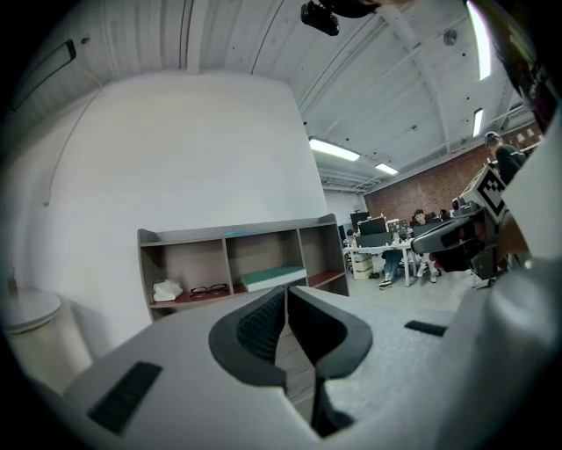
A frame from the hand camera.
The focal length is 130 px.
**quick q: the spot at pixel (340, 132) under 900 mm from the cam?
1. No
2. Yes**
1

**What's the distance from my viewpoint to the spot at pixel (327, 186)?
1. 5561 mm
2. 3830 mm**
2

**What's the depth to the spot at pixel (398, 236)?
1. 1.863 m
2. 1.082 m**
1

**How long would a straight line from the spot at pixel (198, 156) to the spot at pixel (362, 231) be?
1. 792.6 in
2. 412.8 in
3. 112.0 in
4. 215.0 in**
3

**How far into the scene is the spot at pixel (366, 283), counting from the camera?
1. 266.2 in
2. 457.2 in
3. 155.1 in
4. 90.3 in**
4

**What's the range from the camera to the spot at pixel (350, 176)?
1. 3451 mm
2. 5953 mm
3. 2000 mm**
1

